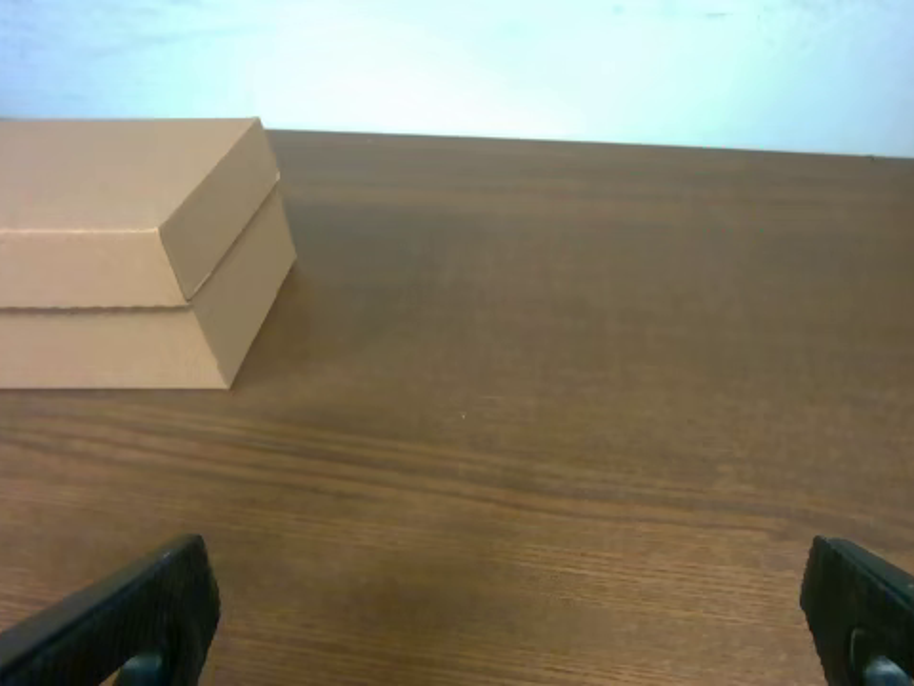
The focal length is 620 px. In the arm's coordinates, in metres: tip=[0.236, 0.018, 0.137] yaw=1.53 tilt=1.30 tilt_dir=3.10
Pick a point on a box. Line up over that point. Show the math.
Box: at (103, 254)
Going straight down, the gripper lands: below the image
Gap right in the image ≈ -0.187 m
Gap up in the image ≈ 0.186 m
Image right, in the arm's axes = (cos(yaw), sin(yaw)) = (cos(1.53), sin(1.53)) = (0.041, 0.999)
Image up, in the arm's axes = (-sin(yaw), cos(yaw)) = (-0.999, 0.041)
Move = gap right × image right + gap up × image up = -0.187 × (0.041, 0.999) + 0.186 × (-0.999, 0.041) = (-0.193, -0.179) m
Target = tip + move = (0.236, 0.018) + (-0.193, -0.179) = (0.043, -0.161) m
Distance to move = √((-0.193)² + (-0.179)²) = 0.263 m
Lined up before the move (within 0.02 m)? 0.263 ≥ 0.02, so no
